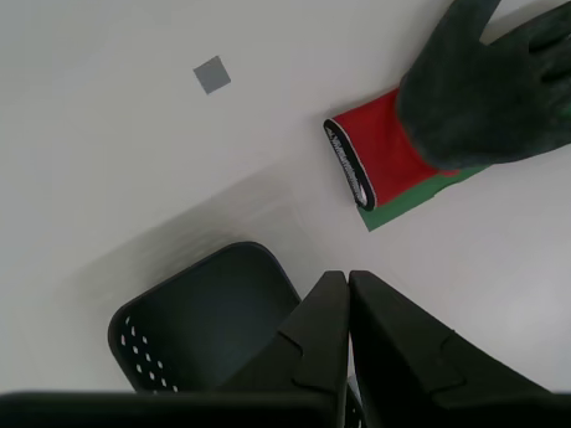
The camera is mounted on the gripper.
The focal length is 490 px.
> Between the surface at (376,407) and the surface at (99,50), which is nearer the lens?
surface at (376,407)
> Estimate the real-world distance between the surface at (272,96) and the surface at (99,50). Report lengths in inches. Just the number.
5.6
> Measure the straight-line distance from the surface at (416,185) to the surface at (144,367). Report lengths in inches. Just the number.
10.3
